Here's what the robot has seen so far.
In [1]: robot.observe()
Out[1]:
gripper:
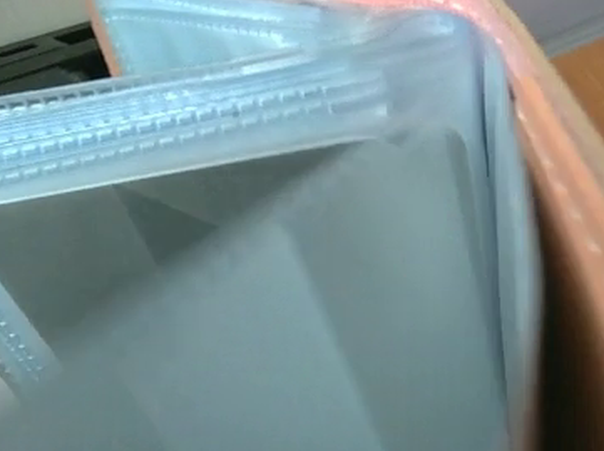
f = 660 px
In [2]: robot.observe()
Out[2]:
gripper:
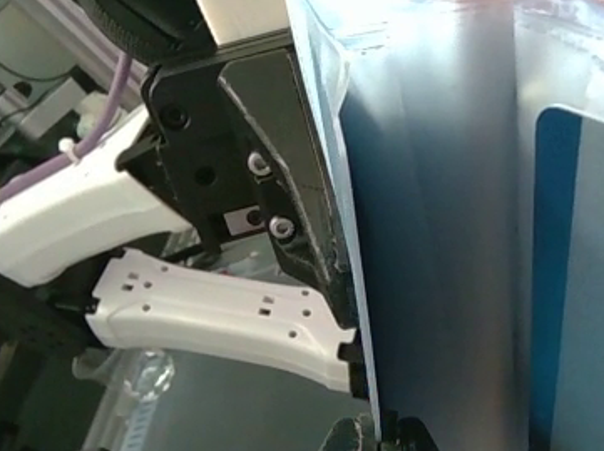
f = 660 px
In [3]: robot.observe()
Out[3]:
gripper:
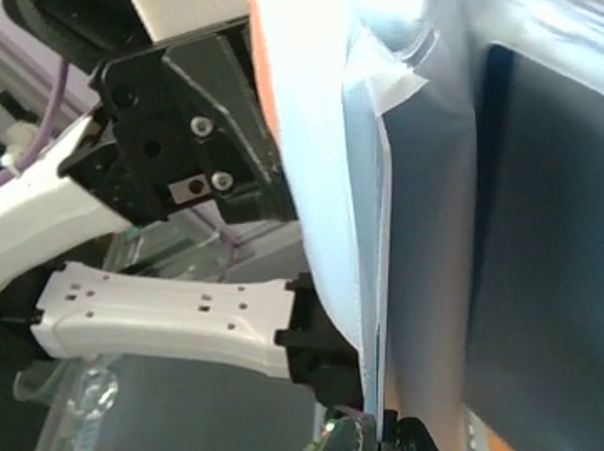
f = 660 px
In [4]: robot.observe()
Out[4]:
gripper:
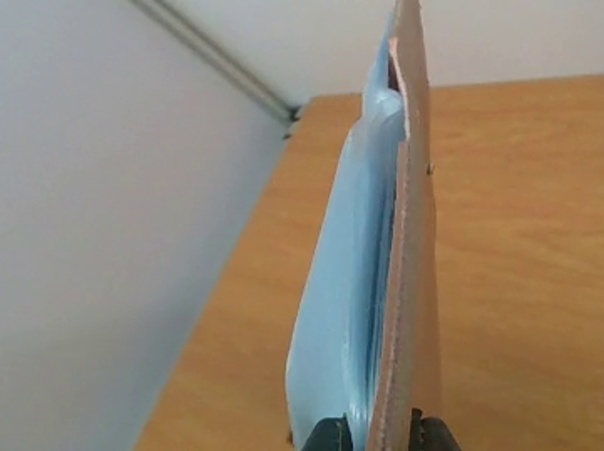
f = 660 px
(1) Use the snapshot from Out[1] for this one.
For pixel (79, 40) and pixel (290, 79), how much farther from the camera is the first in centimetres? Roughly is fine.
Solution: 7 centimetres.
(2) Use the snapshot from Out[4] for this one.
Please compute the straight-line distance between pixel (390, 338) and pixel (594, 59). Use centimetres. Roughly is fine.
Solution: 58 centimetres.
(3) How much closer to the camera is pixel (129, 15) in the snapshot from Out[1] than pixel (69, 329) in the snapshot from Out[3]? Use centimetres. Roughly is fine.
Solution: 41 centimetres.
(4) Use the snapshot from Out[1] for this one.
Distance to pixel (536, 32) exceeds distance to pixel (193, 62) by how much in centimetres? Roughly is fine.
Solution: 58 centimetres.
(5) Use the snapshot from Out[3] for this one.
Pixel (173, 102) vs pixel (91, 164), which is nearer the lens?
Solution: Pixel (173, 102).
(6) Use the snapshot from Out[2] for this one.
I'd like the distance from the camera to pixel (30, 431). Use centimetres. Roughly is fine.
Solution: 267 centimetres.
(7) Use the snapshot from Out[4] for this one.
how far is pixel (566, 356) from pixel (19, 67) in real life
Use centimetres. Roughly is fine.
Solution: 66 centimetres.
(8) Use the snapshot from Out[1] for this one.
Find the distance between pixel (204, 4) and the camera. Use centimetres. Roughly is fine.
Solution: 9 centimetres.
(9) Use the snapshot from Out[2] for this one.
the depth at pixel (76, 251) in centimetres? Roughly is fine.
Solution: 44 centimetres.
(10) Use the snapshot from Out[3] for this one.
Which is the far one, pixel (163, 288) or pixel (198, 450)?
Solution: Pixel (198, 450).
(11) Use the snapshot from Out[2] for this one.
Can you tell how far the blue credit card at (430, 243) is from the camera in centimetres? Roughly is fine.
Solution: 9 centimetres.
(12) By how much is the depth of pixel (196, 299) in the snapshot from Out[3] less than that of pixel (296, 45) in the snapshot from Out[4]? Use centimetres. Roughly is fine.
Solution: 32 centimetres.
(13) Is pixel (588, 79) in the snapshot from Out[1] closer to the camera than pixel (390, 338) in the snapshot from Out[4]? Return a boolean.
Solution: False
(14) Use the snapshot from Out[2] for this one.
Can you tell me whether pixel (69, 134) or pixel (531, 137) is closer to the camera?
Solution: Pixel (531, 137).
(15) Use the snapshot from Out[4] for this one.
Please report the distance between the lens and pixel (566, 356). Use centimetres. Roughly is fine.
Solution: 49 centimetres.
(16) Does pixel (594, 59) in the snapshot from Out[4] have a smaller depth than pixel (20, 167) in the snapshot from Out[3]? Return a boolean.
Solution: False
